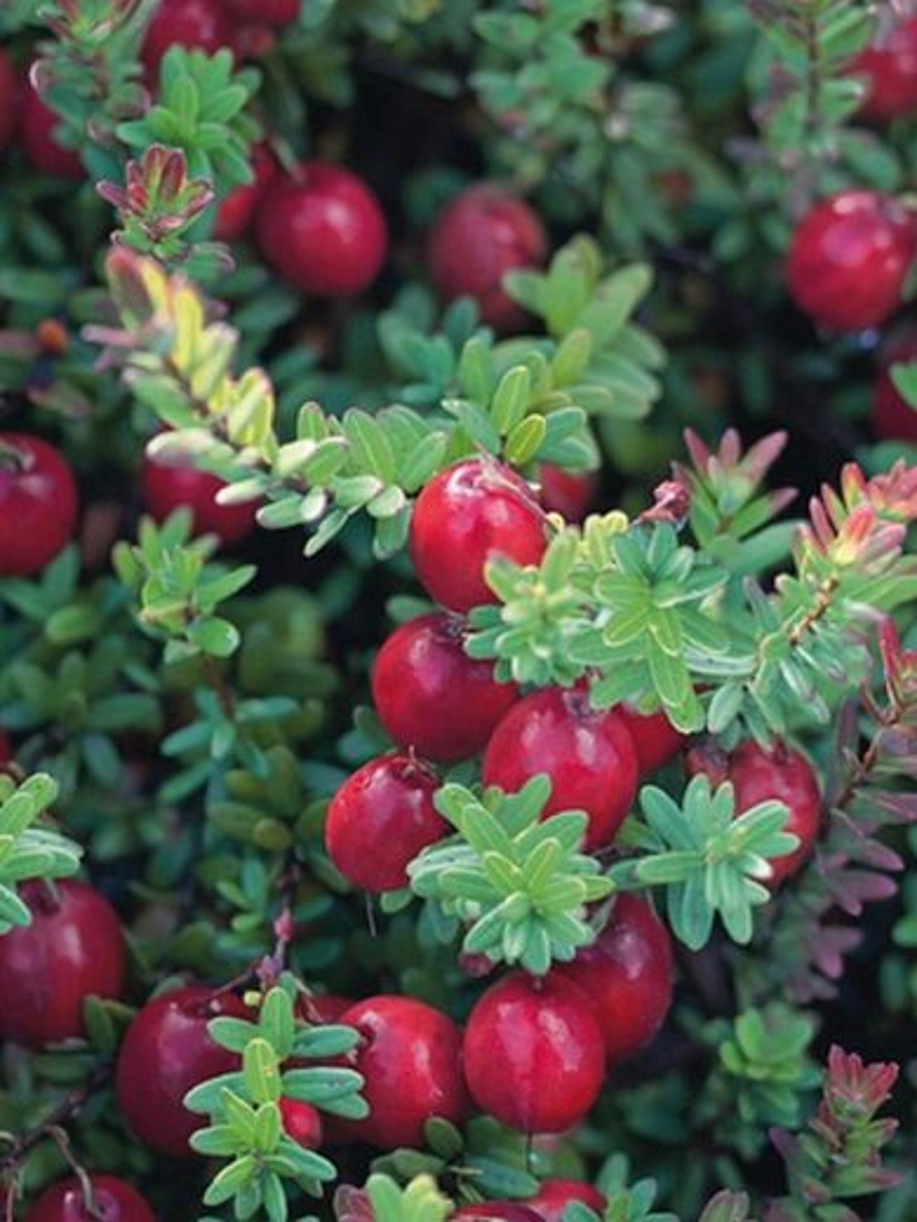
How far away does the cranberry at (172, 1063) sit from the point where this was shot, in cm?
Roughly 33.9 cm from the viewpoint.
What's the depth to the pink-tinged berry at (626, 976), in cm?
Estimated at 32.9 cm.
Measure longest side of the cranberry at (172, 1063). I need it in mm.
Somewhere around 17 mm.
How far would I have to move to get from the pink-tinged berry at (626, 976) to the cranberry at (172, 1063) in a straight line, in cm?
Best guess: 4.9 cm.
